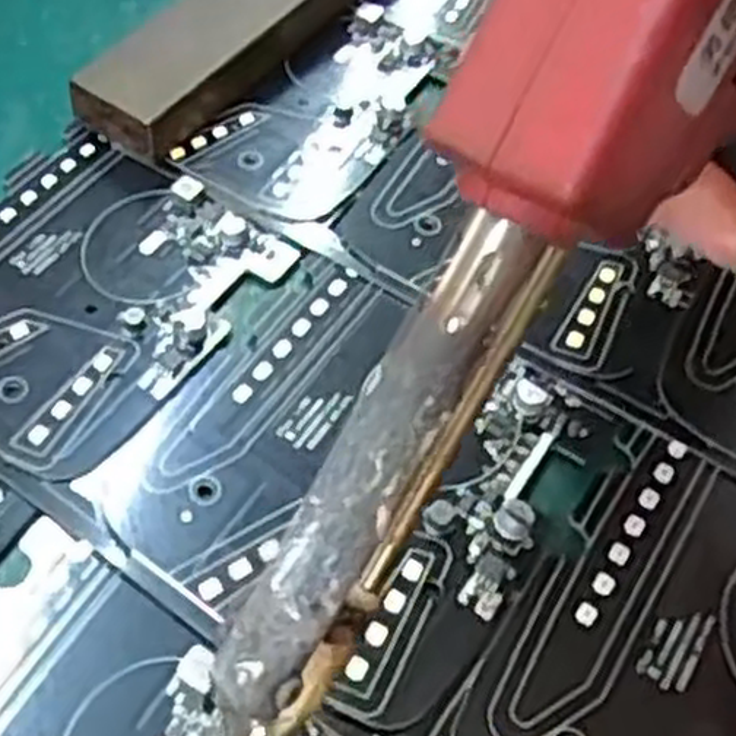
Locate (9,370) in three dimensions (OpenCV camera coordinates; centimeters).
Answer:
(-8.0, 0.1, 23.2)

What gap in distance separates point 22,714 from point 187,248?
113 mm

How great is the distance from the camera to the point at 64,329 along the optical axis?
240 millimetres

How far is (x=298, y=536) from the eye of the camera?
16.1 cm

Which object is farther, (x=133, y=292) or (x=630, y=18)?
(x=133, y=292)

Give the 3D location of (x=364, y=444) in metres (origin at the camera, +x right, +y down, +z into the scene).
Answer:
(-0.001, 0.011, 0.158)

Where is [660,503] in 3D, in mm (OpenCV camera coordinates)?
(58, 26, 234)

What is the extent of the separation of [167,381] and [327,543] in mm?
88

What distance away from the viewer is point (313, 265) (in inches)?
10.22

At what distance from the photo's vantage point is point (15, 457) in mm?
222

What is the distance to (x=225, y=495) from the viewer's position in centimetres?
22.1

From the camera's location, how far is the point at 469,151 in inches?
5.84

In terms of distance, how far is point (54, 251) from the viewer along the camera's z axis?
0.831ft

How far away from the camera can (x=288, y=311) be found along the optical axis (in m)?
0.249

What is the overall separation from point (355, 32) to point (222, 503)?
16.0cm

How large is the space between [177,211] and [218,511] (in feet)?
0.276

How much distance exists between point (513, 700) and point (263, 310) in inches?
3.84

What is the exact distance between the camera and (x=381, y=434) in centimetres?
15.7

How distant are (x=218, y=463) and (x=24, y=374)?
49mm
